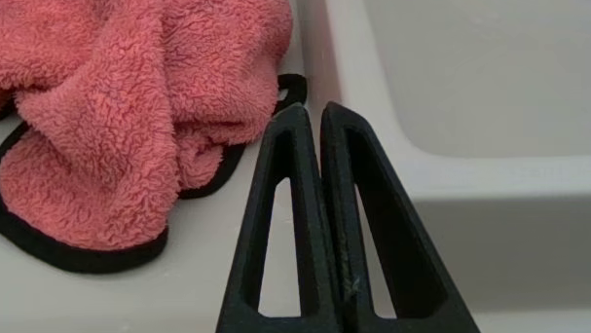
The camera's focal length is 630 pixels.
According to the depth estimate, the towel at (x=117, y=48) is 0.21 meters from the camera.
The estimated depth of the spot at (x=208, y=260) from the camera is 0.22 meters.
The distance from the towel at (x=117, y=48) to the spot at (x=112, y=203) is 0.05 meters.
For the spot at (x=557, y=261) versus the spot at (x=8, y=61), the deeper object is the spot at (x=8, y=61).
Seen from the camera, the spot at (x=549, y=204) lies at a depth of 0.18 meters.
